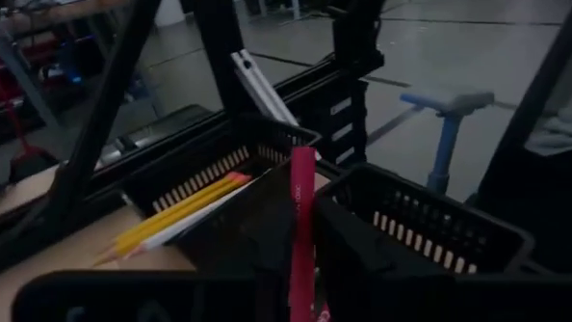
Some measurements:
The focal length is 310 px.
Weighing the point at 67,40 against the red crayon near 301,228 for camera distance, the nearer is the red crayon near 301,228.
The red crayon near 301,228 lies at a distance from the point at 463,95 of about 550 millimeters.
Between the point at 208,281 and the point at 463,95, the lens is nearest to the point at 208,281.
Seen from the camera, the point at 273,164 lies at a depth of 338 millimeters.
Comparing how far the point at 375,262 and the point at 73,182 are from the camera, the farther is the point at 73,182.
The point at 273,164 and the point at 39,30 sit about 1905 millimeters from each other.
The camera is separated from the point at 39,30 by 1579 millimeters.
